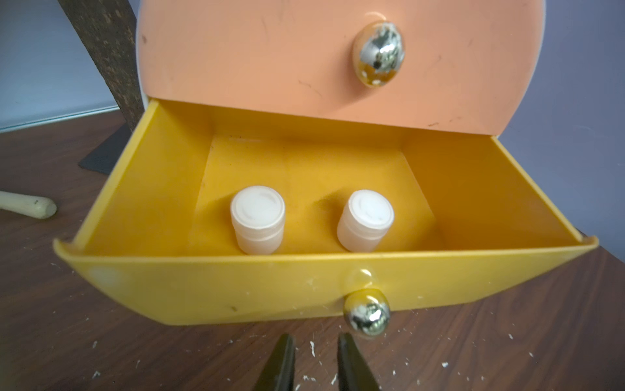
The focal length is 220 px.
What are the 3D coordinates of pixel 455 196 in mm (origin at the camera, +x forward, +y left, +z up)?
(180, -117, 9)

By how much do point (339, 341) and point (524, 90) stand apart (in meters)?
0.172

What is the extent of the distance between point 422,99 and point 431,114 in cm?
1.3

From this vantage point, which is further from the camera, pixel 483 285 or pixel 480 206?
pixel 480 206

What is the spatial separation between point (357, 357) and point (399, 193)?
0.517 feet

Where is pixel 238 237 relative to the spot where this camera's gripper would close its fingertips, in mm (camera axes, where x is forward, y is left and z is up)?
(47, 48, 33)

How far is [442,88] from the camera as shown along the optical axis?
123 mm

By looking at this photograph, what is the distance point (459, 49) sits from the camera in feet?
0.358

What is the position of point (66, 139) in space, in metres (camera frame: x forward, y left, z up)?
(0.304, 0.343, 0.090)

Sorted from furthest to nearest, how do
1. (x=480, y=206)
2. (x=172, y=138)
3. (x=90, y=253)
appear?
1. (x=480, y=206)
2. (x=172, y=138)
3. (x=90, y=253)

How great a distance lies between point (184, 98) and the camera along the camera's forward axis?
0.110 m

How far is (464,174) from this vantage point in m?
0.173

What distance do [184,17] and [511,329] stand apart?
400mm

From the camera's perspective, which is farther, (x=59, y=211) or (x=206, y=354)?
(x=59, y=211)

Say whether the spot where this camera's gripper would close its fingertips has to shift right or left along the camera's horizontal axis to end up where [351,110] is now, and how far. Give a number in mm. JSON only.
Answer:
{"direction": "right", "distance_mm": 22}

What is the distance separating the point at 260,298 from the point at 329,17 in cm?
12.2

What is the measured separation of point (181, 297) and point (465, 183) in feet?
0.659

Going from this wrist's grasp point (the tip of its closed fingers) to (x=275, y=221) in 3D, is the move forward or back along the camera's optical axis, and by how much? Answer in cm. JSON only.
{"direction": "forward", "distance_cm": 3.8}

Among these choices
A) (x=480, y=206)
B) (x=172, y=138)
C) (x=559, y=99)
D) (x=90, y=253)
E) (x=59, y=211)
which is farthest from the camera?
(x=559, y=99)

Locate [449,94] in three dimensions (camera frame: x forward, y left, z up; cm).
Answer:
(12.6, -7.9, 6.1)

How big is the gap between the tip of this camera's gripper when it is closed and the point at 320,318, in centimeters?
14.8

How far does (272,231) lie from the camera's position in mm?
135

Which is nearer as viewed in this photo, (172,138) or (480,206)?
(172,138)

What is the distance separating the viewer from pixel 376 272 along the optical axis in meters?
0.098

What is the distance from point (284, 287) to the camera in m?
0.099

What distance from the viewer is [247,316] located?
122 millimetres

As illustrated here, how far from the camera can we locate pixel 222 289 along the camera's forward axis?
93 mm
